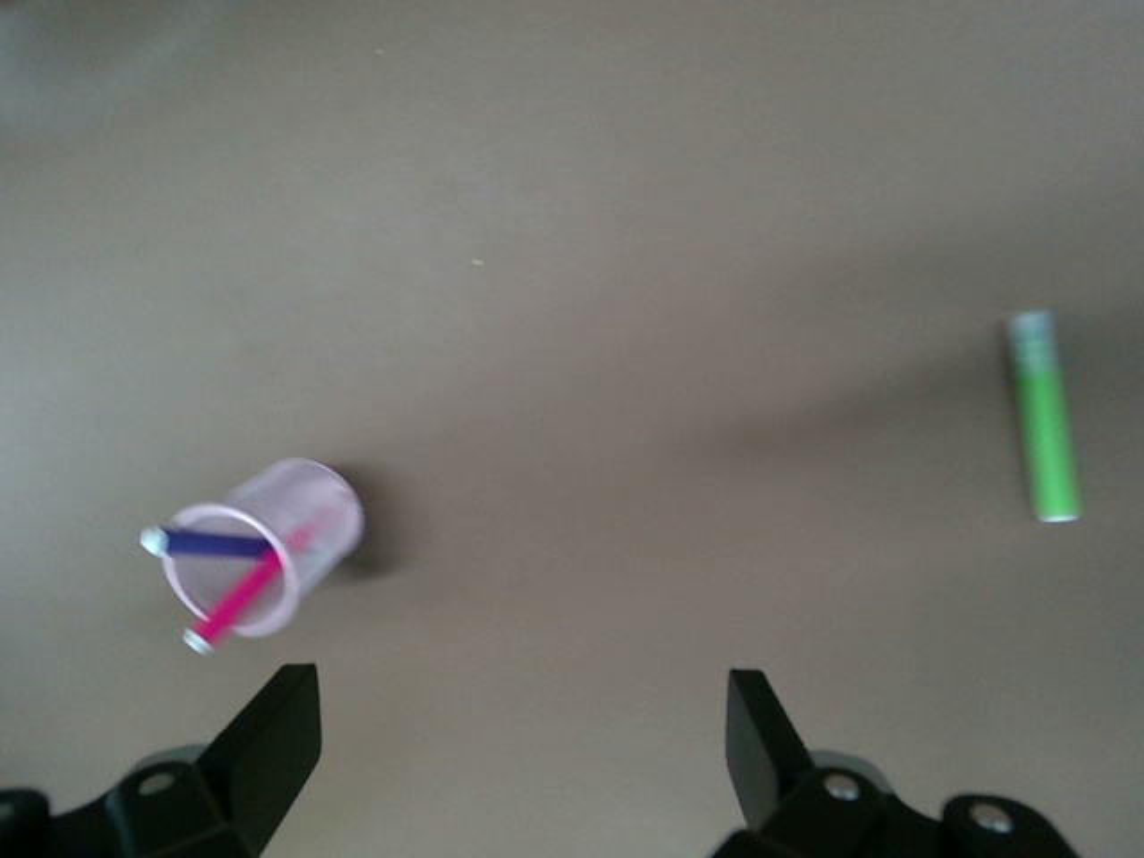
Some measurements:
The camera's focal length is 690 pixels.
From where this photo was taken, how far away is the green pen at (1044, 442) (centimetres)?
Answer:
41.2 cm
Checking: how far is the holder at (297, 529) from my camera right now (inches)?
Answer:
17.5 in
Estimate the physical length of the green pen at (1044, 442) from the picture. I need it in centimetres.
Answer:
13.3 cm
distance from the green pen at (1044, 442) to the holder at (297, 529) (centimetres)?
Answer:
46.5 cm
